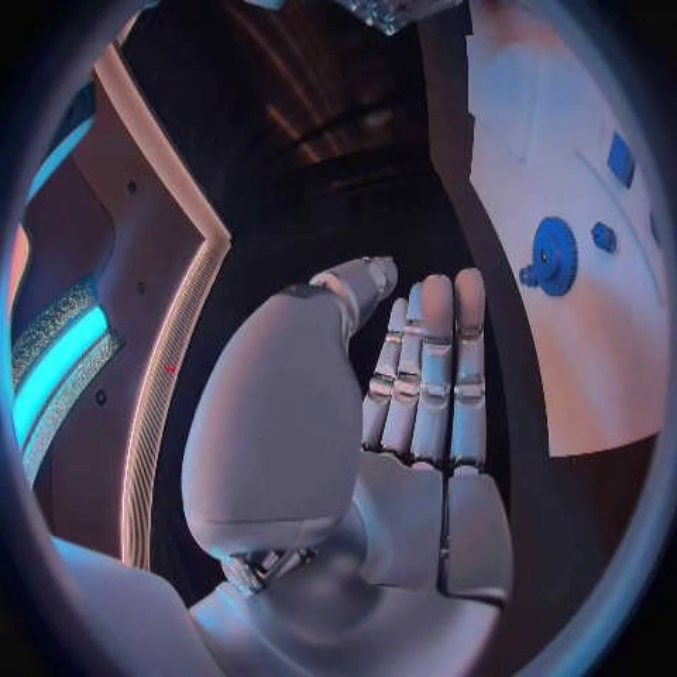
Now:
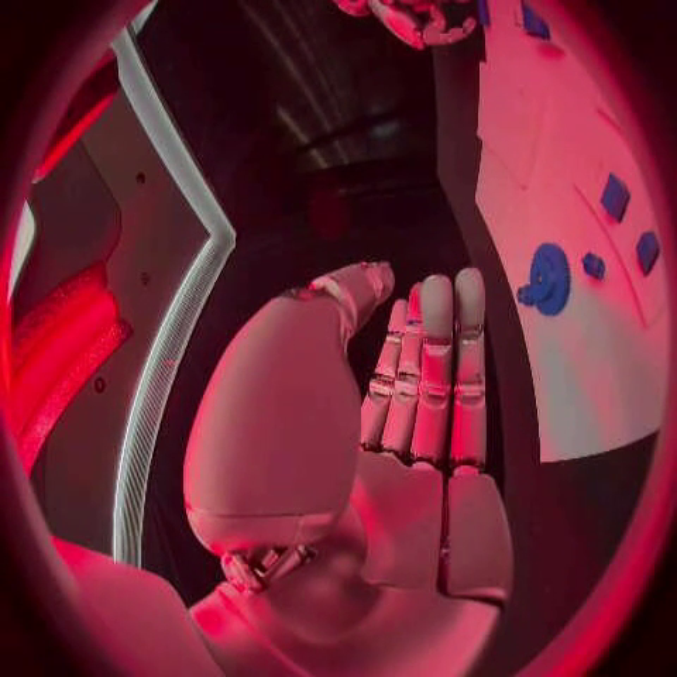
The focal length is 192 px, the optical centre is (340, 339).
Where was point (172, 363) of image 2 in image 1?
[173, 367]
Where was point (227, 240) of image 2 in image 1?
[222, 242]
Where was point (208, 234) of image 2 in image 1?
[202, 238]
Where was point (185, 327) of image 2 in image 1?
[184, 333]
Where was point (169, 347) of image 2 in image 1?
[169, 354]
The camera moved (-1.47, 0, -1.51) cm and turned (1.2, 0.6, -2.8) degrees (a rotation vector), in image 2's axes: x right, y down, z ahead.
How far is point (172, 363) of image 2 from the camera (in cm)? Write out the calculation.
Match in image 1: (173, 367)
Lens distortion: too large to triangulate
Depth ≈ 94.1 cm
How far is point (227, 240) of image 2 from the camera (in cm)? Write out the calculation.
Match in image 1: (222, 242)
Lens distortion: too large to triangulate
Depth ≈ 125.5 cm
